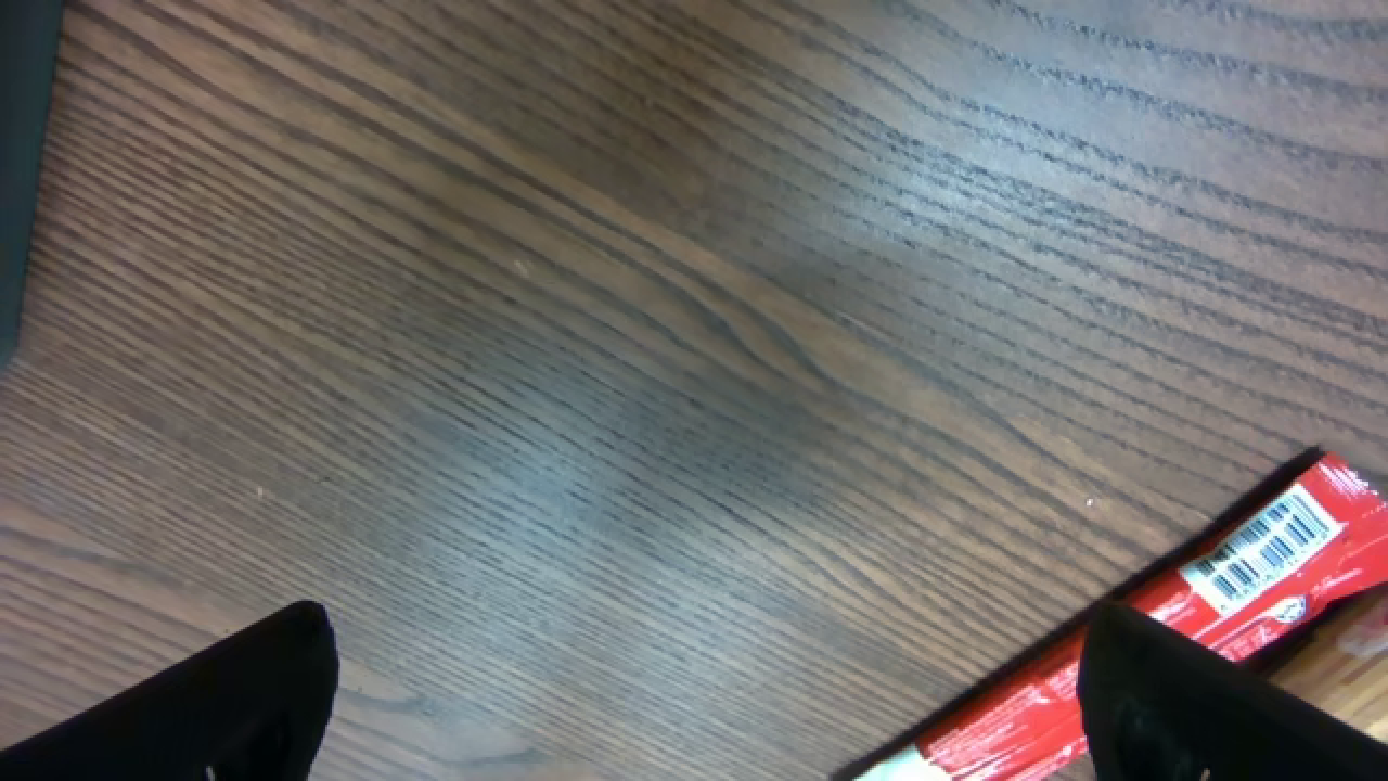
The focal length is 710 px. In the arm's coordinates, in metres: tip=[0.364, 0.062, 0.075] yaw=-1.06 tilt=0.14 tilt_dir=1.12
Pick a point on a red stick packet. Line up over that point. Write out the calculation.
Red stick packet: pixel (1297, 556)
Going straight down, the gripper lands at: (720, 417)
Gap right in the picture ≈ 0.139 m
Gap up in the picture ≈ -0.028 m
Picture right, in the arm's axes = (cos(yaw), sin(yaw)) = (cos(-1.06), sin(-1.06)) = (0.489, -0.872)
Picture up, in the arm's axes = (-sin(yaw), cos(yaw)) = (0.872, 0.489)
Move = gap right · picture right + gap up · picture up = 0.139 · (0.489, -0.872) + (-0.028) · (0.872, 0.489) = (0.044, -0.135) m
New position = tip + move = (0.364, 0.062) + (0.044, -0.135) = (0.408, -0.073) m
Distance to move = √(0.044² + (-0.135)²) = 0.142 m
Already lined up (within 0.02 m)? 0.142 ≥ 0.02, so no
